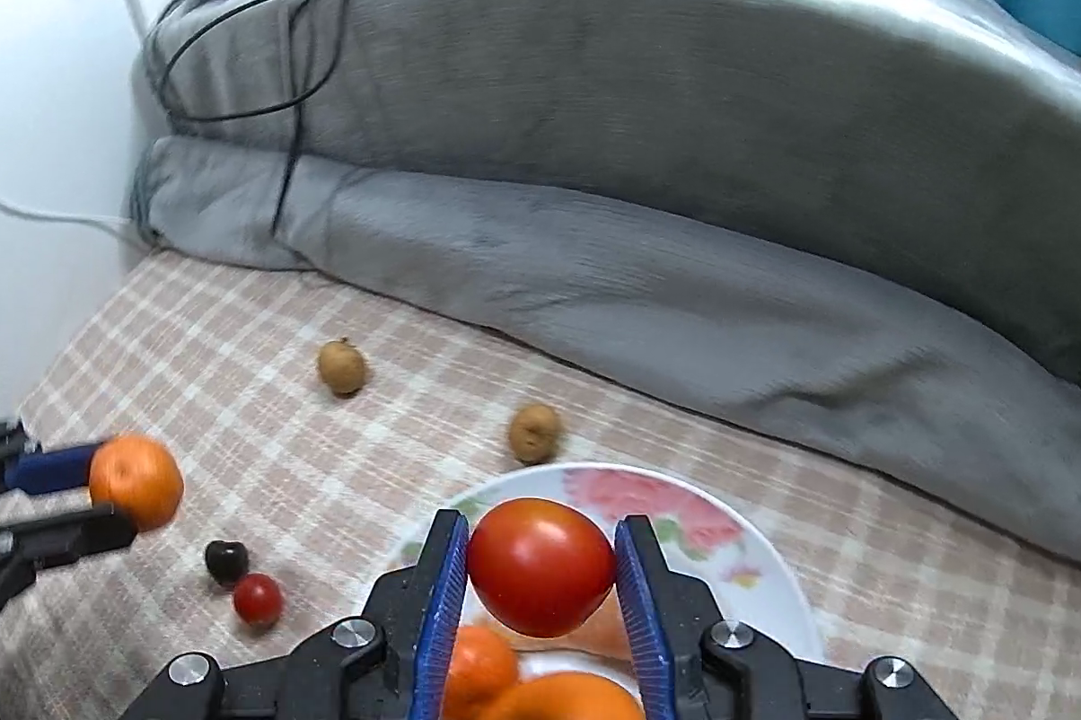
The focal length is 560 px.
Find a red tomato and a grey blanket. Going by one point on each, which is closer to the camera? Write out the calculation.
Red tomato: pixel (538, 561), depth ≈ 10.9 cm
Grey blanket: pixel (733, 326), depth ≈ 25.2 cm
Compare the depths: 10.9 < 25.2
Closer to the camera: red tomato
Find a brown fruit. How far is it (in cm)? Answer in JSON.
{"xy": [338, 363], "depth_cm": 29.0}
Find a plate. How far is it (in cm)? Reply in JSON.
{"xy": [707, 541], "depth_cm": 20.7}
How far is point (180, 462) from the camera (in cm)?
28.7
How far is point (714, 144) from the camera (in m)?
0.22
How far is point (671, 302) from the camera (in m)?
0.26
